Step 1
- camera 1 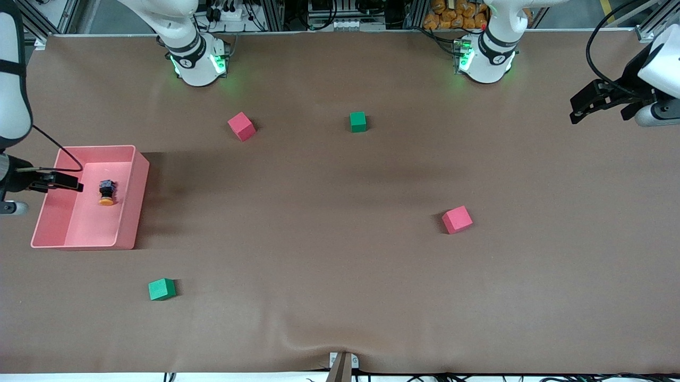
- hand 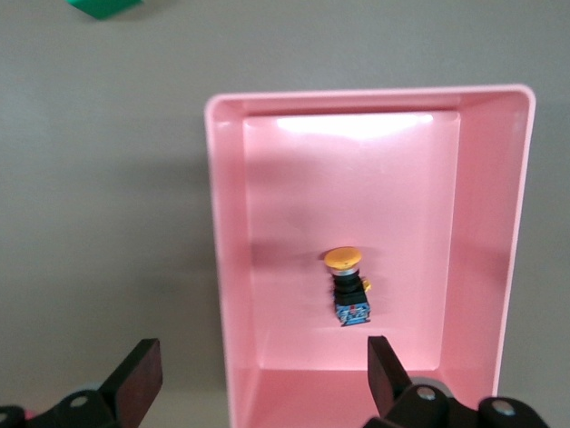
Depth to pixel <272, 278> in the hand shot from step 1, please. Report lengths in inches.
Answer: 15.7 inches
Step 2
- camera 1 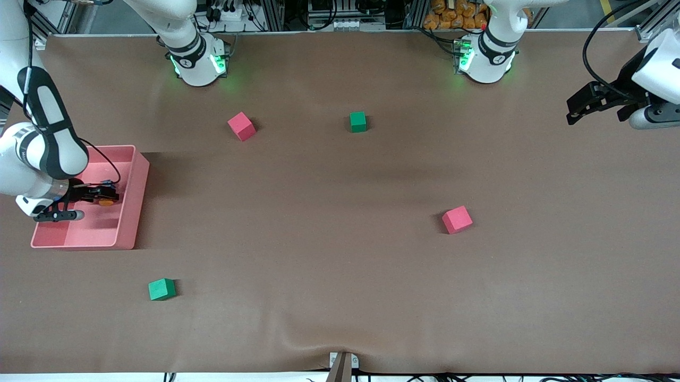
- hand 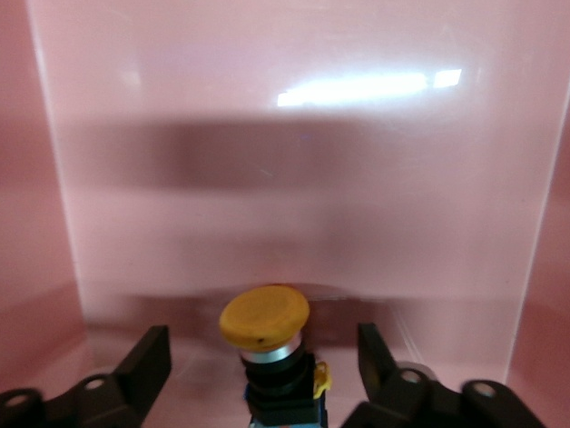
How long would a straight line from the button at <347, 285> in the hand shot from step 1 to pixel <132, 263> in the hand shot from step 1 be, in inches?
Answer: 9.7 inches
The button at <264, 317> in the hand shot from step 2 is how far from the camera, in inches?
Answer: 5.9 inches
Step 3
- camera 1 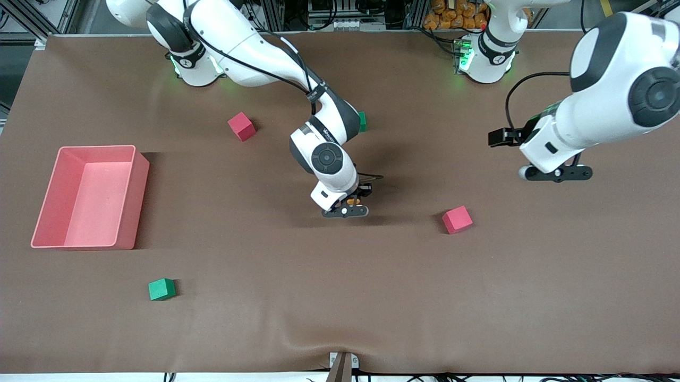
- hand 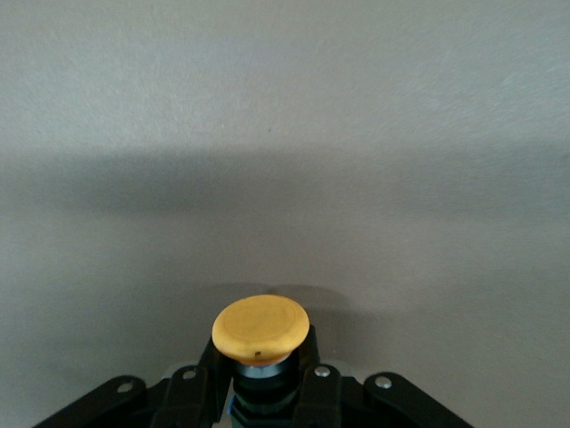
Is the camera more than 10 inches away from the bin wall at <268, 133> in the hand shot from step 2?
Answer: No
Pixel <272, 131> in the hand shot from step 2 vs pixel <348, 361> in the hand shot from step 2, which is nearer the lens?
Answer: Pixel <272, 131> in the hand shot from step 2
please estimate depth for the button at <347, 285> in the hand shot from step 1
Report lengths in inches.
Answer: 14.5 inches
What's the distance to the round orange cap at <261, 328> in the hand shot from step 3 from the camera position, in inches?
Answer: 5.3 inches
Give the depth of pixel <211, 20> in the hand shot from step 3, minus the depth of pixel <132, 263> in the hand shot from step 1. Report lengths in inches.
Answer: -9.9 inches
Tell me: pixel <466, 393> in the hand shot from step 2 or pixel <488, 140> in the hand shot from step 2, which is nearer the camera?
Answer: Pixel <466, 393> in the hand shot from step 2
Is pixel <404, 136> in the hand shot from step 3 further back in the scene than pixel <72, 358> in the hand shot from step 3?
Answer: No
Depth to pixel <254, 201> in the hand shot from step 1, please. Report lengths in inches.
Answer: 15.0 inches
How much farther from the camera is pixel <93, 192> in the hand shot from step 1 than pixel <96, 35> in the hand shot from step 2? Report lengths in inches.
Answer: 9.6 inches
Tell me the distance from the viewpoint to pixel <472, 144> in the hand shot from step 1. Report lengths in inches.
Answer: 13.0 inches
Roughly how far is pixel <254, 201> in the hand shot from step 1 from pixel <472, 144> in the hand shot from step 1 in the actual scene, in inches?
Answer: 8.8 inches
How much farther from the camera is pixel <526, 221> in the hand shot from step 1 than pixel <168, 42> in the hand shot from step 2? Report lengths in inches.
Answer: 8.7 inches
